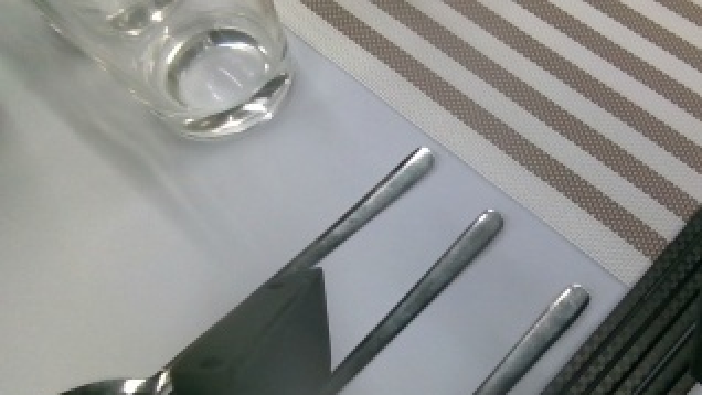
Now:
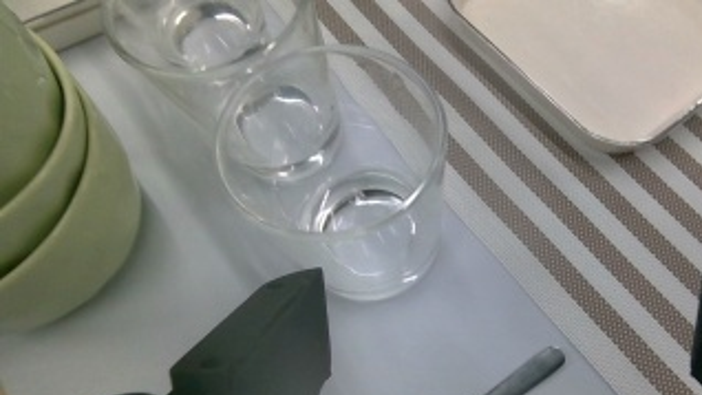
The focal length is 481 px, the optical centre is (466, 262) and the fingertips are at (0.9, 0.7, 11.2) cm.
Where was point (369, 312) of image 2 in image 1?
[224, 152]
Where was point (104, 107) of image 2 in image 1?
out of view
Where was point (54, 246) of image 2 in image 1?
out of view
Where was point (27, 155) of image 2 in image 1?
out of view
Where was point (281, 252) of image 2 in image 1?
[124, 107]
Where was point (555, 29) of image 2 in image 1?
out of view
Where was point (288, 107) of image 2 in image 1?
out of view
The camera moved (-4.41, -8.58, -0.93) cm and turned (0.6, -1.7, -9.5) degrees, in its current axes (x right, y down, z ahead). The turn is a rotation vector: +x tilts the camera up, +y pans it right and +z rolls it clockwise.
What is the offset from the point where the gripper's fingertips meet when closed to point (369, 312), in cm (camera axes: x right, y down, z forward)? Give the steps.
Same point in image 1: (224, 152)
Lens distortion: small
Corrected for the turn = (224, 152) rotated by (-0.6, 1.7, 9.5) degrees = (263, 122)
Shift in y = 122 - 312 = -190 px
Pixels from centre = 122 - 262 = -140 px
Depth = (focal length · move down - pixels from centre · move ahead) / shift = (481 · (-8.58) - (-140) · (-0.93)) / (-190) = (-4126.98 - 130.2) / (-190) = -4257.18 / (-190) = 22.4 cm
Right of the camera = (x - centre x) · depth / focal length = (369 - 466) · 22.4 / 481 = -4.5 cm
Down from the camera = (y - centre y) · depth / focal length = (312 - 262) · 22.4 / 481 = 2.3 cm
Offset = (right, down, depth) - fingertips = (-4.5, 2.3, 22.4) - (0.9, 0.7, 11.2) = (-5.4, 1.6, 11.2) cm
Between the fingers? no
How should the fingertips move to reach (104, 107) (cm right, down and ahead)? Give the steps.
Same point in image 1: out of view, so can't triangulate
Estimated depth ≈ 25.6 cm
Right of the camera ≈ -19.5 cm
Down from the camera ≈ -8.4 cm
Offset = (right, down, depth) - fingertips = (-19.5, -8.4, 25.6) - (0.9, 0.7, 11.2) = (-20.4, -9.1, 14.4) cm
Between the fingers? no
